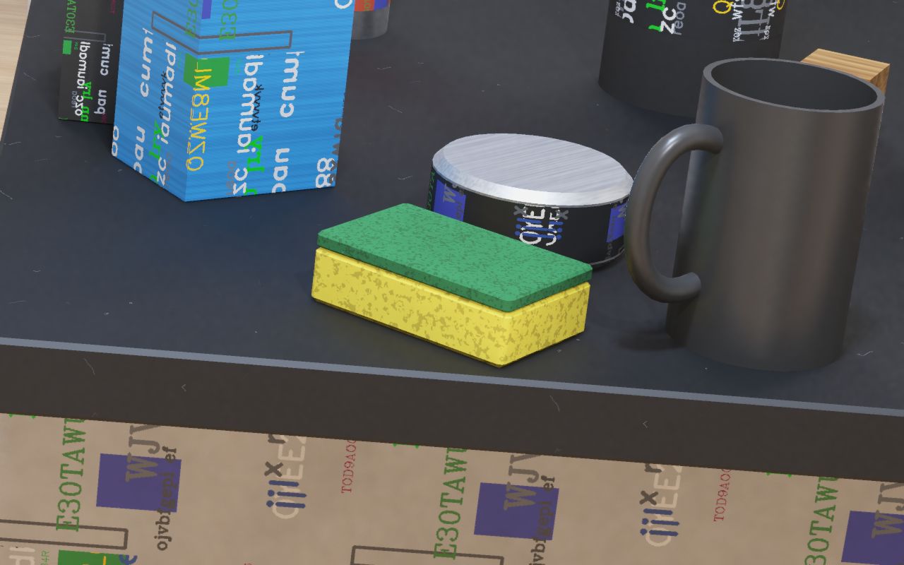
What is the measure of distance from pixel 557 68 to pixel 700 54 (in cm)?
9.5

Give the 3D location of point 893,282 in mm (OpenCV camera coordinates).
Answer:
(187, 0, 1267)

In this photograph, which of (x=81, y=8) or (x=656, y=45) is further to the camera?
(x=656, y=45)

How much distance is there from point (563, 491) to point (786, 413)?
78.0cm

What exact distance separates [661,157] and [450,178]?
13.5cm

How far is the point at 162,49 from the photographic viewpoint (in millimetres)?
1257

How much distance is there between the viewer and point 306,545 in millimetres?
1896

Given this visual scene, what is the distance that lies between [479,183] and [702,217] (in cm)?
11.3

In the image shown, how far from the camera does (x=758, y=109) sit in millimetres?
1119

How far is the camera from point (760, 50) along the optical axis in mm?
1467

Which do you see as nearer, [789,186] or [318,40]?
[789,186]

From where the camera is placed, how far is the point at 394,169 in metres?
1.332

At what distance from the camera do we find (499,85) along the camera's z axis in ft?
4.857

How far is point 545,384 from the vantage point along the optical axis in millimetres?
1112

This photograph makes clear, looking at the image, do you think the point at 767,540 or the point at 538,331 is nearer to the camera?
the point at 538,331

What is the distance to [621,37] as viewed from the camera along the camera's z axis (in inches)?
58.02

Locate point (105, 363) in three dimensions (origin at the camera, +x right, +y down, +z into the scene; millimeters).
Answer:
(-127, 30, 1095)
